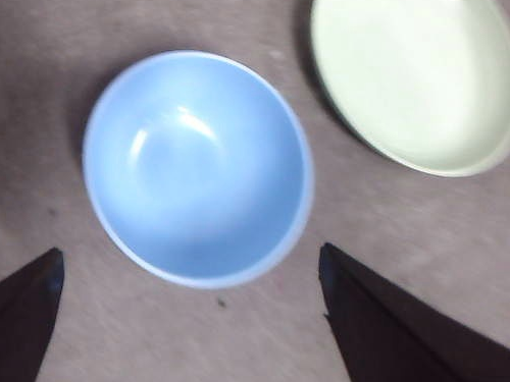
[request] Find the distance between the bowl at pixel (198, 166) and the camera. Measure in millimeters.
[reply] Roughly 314 millimeters.
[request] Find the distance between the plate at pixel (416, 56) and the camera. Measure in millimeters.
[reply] Roughly 399 millimeters.
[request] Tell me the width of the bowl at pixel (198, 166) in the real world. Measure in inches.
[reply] Roughly 6 inches.
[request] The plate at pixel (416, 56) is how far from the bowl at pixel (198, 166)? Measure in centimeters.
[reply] Roughly 23 centimeters.
